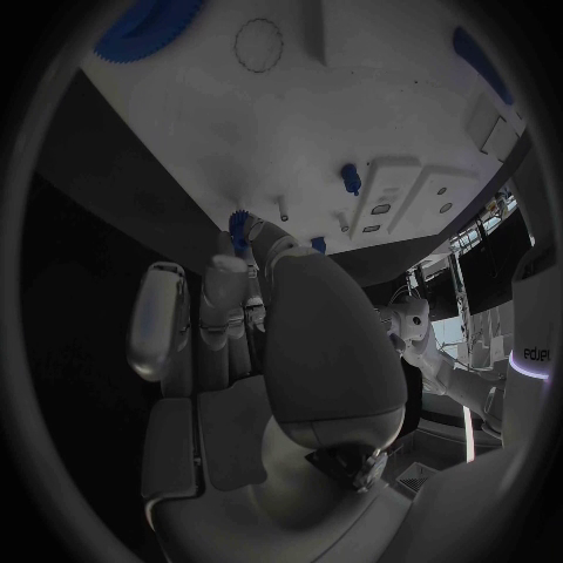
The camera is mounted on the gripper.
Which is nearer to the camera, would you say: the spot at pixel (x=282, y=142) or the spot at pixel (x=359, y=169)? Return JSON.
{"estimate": "spot at pixel (x=282, y=142)"}
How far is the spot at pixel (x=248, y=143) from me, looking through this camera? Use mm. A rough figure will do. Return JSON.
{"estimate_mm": 90}
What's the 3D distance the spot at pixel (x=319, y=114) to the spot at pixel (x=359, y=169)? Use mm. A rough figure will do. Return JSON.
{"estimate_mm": 60}
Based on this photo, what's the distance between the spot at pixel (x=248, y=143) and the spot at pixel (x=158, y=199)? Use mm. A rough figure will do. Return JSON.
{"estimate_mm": 97}
